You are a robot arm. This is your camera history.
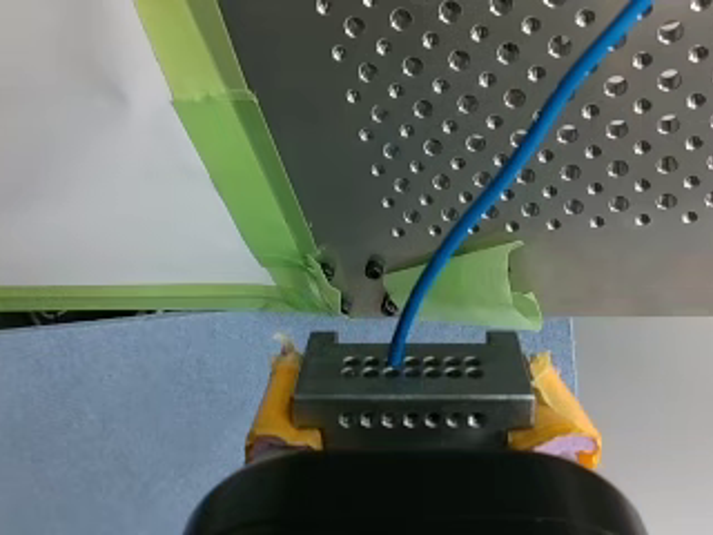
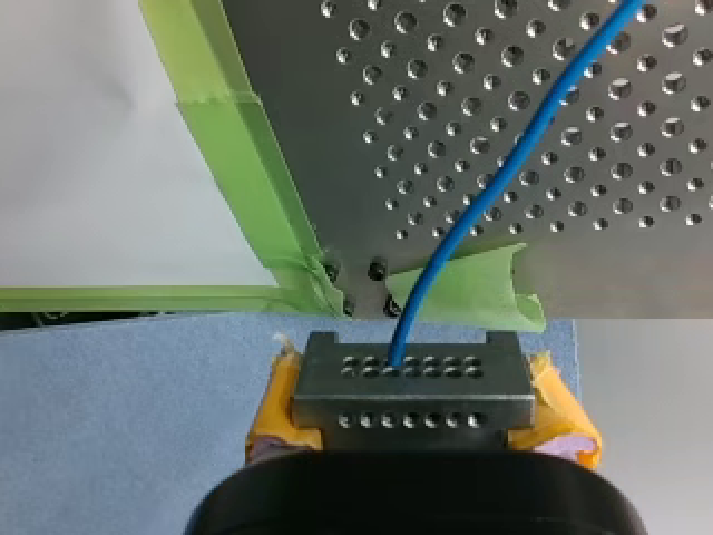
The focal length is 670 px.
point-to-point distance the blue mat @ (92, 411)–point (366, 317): 0.249m
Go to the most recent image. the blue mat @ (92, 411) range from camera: 0.527m
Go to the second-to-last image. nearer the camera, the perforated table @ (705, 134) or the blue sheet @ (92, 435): the perforated table
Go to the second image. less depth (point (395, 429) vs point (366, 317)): point (395, 429)
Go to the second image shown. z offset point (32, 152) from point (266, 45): 0.091m
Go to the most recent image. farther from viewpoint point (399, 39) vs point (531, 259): point (531, 259)
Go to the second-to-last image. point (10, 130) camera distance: 0.383m
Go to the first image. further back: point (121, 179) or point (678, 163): point (121, 179)
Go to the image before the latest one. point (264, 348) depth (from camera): 0.465m
